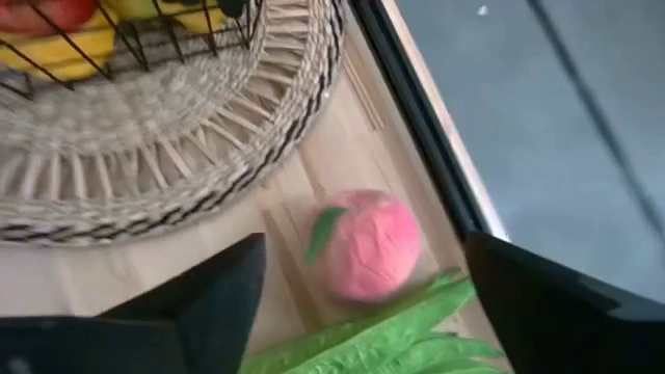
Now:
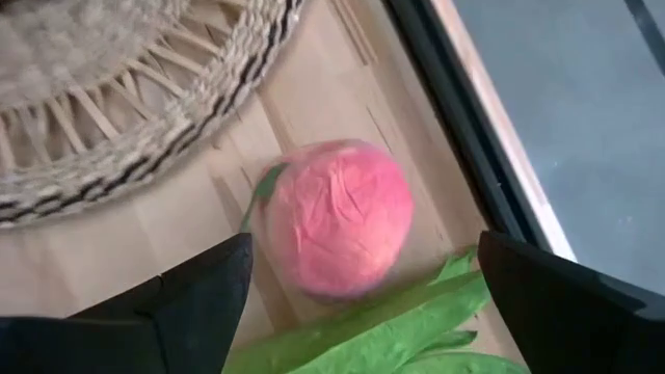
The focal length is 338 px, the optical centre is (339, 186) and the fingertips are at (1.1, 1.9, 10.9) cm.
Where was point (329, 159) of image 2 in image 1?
[373, 209]
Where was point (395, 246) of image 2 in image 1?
[409, 268]
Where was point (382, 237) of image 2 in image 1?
[404, 262]
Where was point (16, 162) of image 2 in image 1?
[113, 193]
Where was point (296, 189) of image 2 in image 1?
[354, 230]
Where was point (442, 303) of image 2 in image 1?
[438, 300]
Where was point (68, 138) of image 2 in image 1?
[154, 176]
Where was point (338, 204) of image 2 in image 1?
[381, 240]
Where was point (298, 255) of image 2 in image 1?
[353, 275]
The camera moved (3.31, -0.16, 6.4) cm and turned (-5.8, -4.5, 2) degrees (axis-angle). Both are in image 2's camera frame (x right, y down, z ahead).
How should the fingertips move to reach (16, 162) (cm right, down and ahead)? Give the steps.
In image 1: (113, 193)
Lens distortion: small
Corrected for the turn = (113, 193) rotated by (5.8, 4.5, -2) degrees = (149, 166)
Parallax in x = 149 - 16 = 133 px
Pixels from centre = 149 - 339 = -190 px
Depth = (focal length · move right - pixels from centre · move ahead) / parallax = (338 · 3.31 - (-190) · 6.4) / 133 = (1118.78 - (-1216)) / 133 = 2334.78 / 133 = 17.6 cm
Right of the camera ≈ -17.0 cm
Down from the camera ≈ -1.3 cm
From the fingertips = (right, down, depth) - fingertips = (-17.0, -1.3, 17.6) - (1.1, 1.9, 10.9) = (-18.1, -3.2, 6.7) cm
Between the fingers? no
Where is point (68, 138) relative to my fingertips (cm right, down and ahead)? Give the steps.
In image 1: (154, 176)
Lens distortion: small
Corrected for the turn = (154, 176) rotated by (5.8, 4.5, -2) degrees = (185, 148)
Parallax in x = 185 - 68 = 117 px
Pixels from centre = 185 - 339 = -154 px
Depth = (focal length · move right - pixels from centre · move ahead) / parallax = (338 · 3.31 - (-154) · 6.4) / 117 = (1118.78 - (-985.6)) / 117 = 2104.38 / 117 = 18.0 cm
Right of the camera ≈ -14.6 cm
Down from the camera ≈ -2.6 cm
From the fingertips = (right, down, depth) - fingertips = (-14.6, -2.6, 18.0) - (1.1, 1.9, 10.9) = (-15.7, -4.5, 7.1) cm
Between the fingers? no
